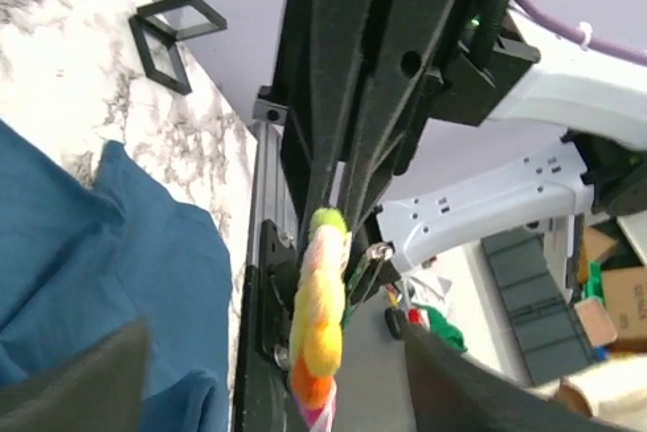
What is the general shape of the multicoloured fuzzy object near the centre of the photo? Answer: Long and narrow
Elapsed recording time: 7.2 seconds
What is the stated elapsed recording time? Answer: The stated elapsed recording time is 7.2 seconds.
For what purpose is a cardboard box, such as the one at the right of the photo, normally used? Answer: Storing or transporting goods
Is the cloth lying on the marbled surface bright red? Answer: No, the cloth on the marbled surface is blue.
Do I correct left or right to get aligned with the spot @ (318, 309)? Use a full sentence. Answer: To reach the spot @ (318, 309), the hand has to go right.
